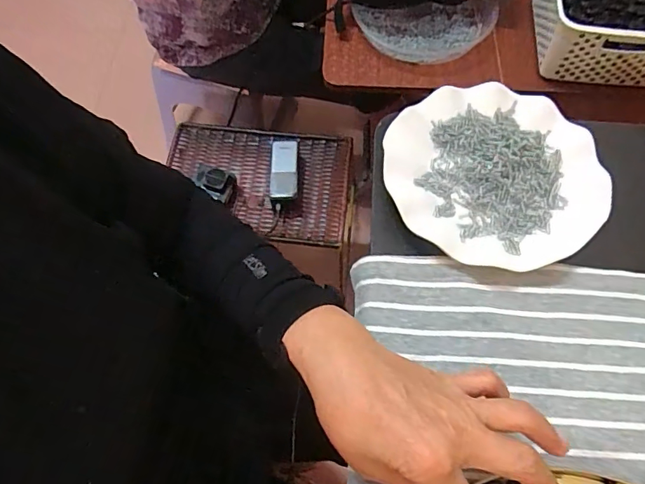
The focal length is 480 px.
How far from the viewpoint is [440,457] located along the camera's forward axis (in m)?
0.261

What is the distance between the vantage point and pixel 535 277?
0.387 m

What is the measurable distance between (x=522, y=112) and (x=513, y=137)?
0.031 metres

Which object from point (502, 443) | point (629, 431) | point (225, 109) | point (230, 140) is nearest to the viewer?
point (502, 443)

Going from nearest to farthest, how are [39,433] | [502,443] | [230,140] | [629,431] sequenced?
[502,443] → [629,431] → [39,433] → [230,140]

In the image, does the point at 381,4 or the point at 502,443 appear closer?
the point at 502,443

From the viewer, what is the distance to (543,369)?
35.8cm

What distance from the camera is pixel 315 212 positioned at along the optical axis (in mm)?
937

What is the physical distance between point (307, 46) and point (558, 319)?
0.801 metres

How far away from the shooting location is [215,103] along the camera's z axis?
3.645 ft

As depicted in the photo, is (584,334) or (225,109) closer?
(584,334)

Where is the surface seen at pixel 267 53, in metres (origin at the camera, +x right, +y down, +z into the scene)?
(-0.116, -0.397, 1.002)

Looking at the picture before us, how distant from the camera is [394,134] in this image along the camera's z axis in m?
0.422

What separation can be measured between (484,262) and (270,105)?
109.1 cm

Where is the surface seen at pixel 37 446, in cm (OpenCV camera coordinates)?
(-24.8, 17.7, 41.0)

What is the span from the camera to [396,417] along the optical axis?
0.274 metres

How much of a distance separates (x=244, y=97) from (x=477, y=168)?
76.7cm

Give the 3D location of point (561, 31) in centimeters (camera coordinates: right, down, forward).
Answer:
(35.0, -30.8, 70.3)

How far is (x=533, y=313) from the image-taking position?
1.238 ft

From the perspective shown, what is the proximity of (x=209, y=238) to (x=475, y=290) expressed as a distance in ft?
0.710

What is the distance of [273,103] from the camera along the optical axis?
1354 mm

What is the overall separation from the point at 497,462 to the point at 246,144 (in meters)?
0.830

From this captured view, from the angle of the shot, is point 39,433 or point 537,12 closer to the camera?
point 39,433
